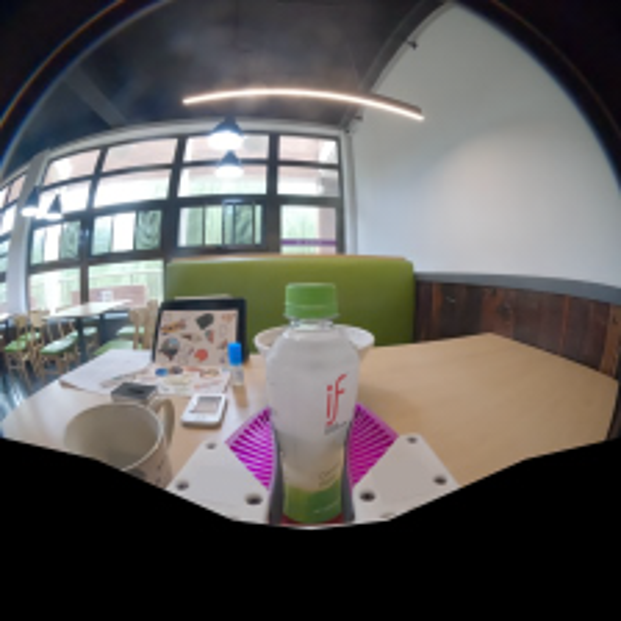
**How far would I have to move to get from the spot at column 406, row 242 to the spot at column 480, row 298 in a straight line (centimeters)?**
122.4 cm

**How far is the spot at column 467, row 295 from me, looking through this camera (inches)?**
37.1 in

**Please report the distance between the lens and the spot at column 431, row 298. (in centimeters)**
124.3 cm

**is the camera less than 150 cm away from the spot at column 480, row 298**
yes

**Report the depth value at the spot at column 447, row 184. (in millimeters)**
1283 mm

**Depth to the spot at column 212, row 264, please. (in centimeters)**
116.0 cm

